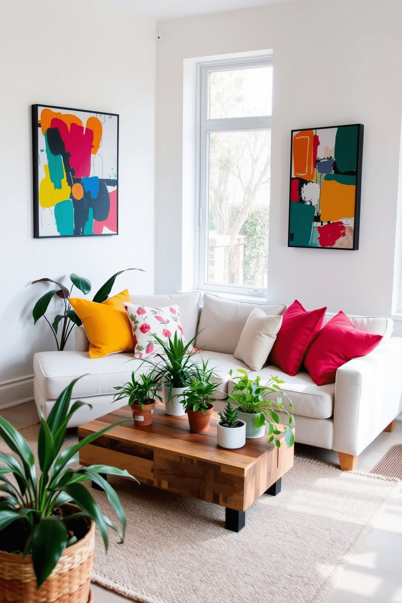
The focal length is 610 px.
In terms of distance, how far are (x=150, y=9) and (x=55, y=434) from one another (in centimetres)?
397

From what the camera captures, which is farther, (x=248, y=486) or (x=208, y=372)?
(x=208, y=372)

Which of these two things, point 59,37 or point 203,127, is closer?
point 59,37

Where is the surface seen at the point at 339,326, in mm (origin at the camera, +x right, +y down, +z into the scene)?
(818, 149, 3605)

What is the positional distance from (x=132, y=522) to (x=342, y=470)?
124cm

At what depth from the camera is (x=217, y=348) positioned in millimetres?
4246

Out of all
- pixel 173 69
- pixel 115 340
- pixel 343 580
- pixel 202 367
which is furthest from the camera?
pixel 173 69

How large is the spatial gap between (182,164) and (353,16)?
173 centimetres

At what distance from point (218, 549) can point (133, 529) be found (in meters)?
0.40

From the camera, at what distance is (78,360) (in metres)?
3.84

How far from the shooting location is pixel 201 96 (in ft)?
17.1

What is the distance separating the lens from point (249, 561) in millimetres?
2469

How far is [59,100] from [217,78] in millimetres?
1425

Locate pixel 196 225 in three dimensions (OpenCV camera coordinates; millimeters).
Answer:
(-37, -663, 5367)

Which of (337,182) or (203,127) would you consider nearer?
(337,182)

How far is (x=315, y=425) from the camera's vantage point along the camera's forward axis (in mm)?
3367

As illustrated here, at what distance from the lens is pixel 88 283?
173 inches

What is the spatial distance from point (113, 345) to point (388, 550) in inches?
82.2

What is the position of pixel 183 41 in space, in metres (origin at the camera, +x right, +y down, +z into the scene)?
(-0.14, -2.12, 4.99)

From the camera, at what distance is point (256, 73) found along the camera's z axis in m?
4.88

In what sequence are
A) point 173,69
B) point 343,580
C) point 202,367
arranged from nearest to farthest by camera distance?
point 343,580
point 202,367
point 173,69

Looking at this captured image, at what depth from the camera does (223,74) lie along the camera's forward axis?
5074mm

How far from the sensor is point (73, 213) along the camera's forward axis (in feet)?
15.0
